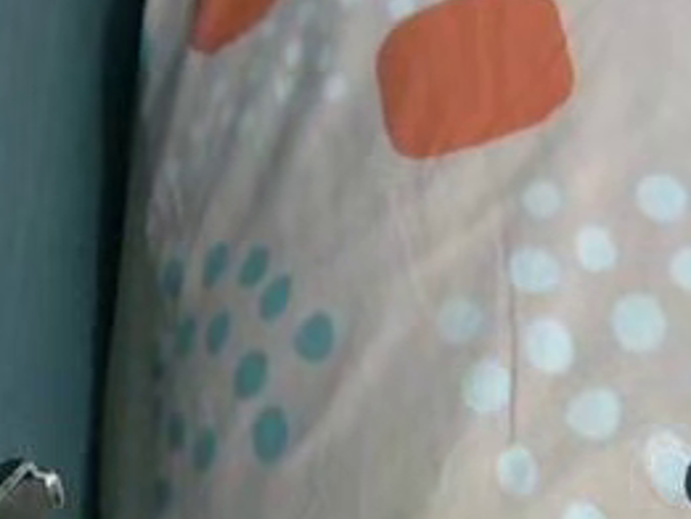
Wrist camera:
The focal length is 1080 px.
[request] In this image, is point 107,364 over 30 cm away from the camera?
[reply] yes
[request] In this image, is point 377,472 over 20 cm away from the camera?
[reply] yes
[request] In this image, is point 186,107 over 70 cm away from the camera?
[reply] no
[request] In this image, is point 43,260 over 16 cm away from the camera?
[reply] yes
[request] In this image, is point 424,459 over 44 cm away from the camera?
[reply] no
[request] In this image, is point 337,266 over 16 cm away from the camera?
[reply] yes
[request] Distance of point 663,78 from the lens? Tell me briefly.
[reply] Along the camera's viewing axis, point 663,78 is 32 cm out.
